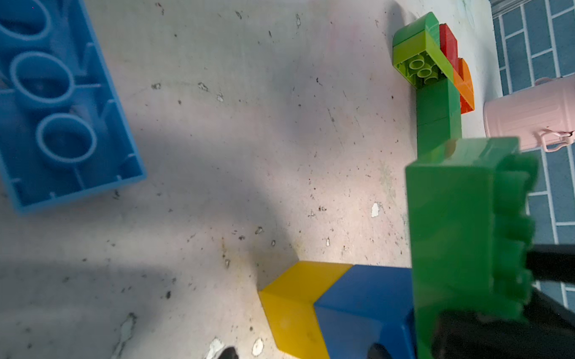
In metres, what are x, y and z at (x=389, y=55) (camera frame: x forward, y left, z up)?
(0.265, -0.096, 0.108)

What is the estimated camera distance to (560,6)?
0.582m

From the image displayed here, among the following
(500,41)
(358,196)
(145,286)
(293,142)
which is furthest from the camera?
(500,41)

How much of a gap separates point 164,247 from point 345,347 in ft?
0.262

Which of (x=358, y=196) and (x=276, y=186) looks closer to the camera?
(x=276, y=186)

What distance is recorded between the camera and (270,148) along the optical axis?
0.157 m

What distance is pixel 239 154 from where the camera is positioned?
0.144m

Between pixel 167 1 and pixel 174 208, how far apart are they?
8.6cm

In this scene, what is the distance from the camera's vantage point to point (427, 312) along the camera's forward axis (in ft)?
0.265

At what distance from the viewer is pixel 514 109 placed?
43.3 centimetres

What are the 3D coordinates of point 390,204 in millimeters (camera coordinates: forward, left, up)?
(232, -87, -20)

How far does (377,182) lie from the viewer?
0.731 feet

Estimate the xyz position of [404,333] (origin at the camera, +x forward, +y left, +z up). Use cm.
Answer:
(8.5, -3.6, -4.5)

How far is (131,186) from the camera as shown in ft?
0.366

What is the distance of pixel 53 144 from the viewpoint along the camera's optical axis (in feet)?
0.292

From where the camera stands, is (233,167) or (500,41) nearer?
(233,167)

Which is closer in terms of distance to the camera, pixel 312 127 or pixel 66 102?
pixel 66 102

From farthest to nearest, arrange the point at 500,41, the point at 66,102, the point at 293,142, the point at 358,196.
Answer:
the point at 500,41 → the point at 358,196 → the point at 293,142 → the point at 66,102

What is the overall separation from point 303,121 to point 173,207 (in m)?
0.092

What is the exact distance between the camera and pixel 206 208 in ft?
0.423

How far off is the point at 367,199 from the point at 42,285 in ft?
0.599

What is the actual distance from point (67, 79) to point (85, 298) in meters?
0.066

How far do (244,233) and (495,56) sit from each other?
708 mm
